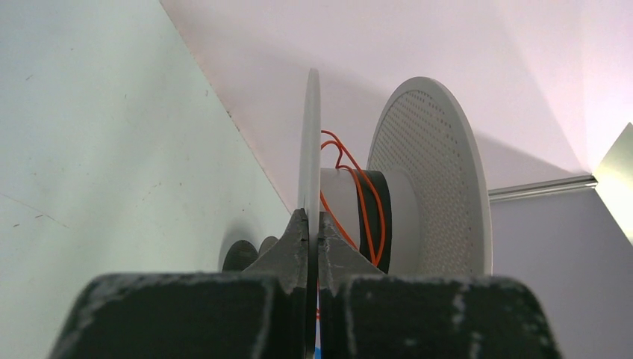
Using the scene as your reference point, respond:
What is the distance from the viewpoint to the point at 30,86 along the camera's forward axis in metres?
0.29

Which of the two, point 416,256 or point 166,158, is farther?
point 166,158

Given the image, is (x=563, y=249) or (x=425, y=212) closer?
(x=425, y=212)

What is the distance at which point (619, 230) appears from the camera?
34.45 inches

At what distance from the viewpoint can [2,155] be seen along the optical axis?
10.16 inches

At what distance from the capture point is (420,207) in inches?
6.82

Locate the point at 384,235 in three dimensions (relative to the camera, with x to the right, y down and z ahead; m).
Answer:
(0.035, 0.030, 0.172)

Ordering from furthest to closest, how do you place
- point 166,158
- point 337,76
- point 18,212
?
1. point 337,76
2. point 166,158
3. point 18,212

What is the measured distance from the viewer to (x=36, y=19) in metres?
0.30

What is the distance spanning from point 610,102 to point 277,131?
0.78m

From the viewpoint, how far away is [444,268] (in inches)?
5.77

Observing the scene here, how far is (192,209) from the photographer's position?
0.51 meters

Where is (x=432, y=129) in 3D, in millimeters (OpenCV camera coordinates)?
(58, -25, 163)

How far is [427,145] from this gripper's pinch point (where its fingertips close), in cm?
7.2

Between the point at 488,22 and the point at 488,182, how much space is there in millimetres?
536

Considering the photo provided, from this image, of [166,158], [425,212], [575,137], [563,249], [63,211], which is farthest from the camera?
[563,249]

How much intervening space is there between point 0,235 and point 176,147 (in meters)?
0.26

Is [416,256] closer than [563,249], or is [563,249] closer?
[416,256]

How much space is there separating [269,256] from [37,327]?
11.59 inches

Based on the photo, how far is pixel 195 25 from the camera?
22.64 inches

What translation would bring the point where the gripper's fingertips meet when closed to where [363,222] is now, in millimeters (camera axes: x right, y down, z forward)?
(26, 4, 26)

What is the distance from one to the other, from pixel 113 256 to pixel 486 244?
369mm

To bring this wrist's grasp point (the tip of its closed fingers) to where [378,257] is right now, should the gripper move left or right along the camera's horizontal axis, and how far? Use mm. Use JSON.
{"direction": "right", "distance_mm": 33}

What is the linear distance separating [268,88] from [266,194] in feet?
0.94

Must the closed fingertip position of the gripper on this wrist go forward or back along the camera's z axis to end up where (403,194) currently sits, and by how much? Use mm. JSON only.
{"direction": "forward", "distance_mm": 32}

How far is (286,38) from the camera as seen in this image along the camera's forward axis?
60.2cm

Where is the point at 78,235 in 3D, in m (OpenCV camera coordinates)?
(-0.235, 0.055, 0.310)
